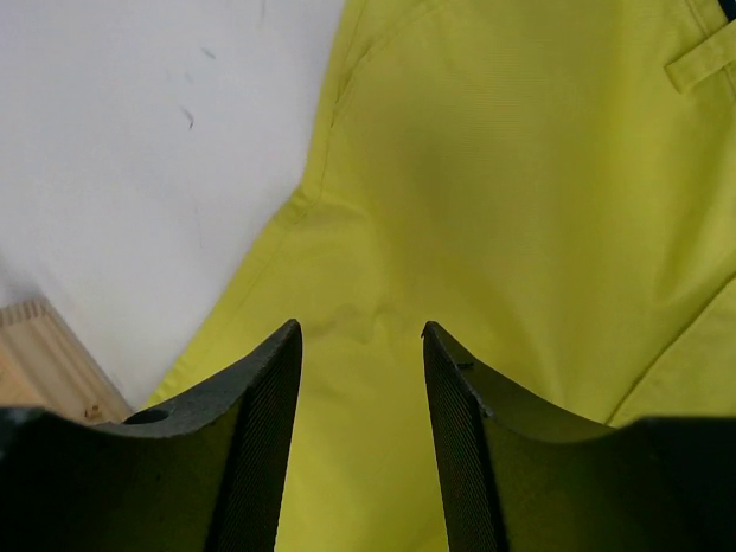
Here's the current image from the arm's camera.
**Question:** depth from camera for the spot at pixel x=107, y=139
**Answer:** Approx. 32.7 centimeters.

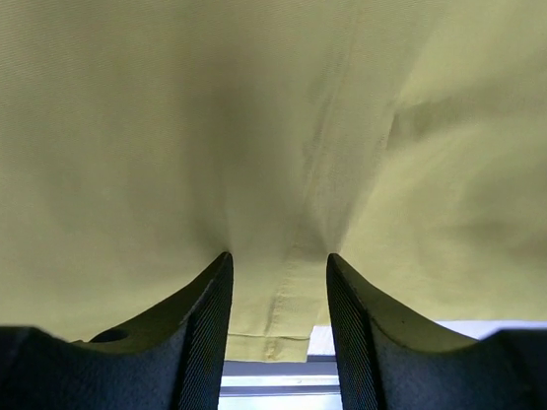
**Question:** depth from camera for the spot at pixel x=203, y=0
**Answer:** Approx. 11.4 centimeters.

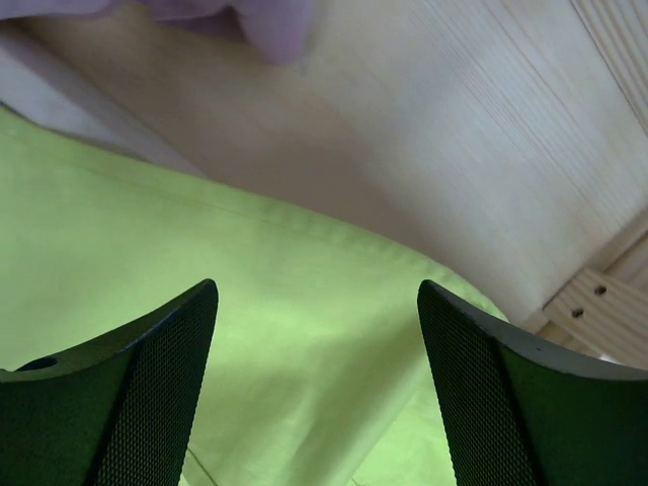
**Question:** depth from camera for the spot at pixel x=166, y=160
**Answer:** Approx. 19.8 centimeters.

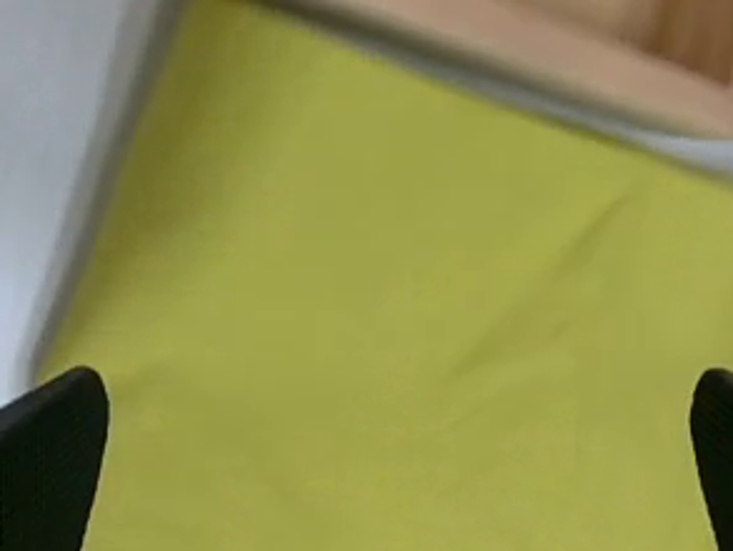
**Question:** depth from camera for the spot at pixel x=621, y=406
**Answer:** Approx. 38.5 centimeters.

